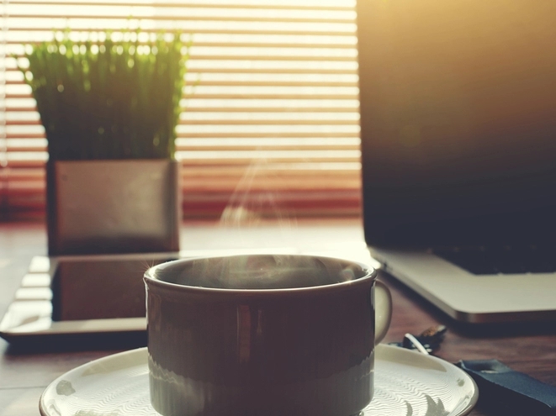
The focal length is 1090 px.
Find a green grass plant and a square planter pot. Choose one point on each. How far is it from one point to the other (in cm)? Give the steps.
Green grass plant: pixel (108, 92), depth ≈ 79.6 cm
Square planter pot: pixel (113, 206), depth ≈ 80.5 cm
Offset across the image ≈ 8.3 cm
Depth offset = 80.5 − 79.6 = 0.9 cm
Total distance = √(offset across the image² + depth offset²) = √(8.3² + 0.9²) = 8.3 cm
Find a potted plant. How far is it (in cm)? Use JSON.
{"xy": [109, 139], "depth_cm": 80.5}
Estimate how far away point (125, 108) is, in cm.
80.4
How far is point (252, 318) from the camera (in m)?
0.431
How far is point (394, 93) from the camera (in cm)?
80.2
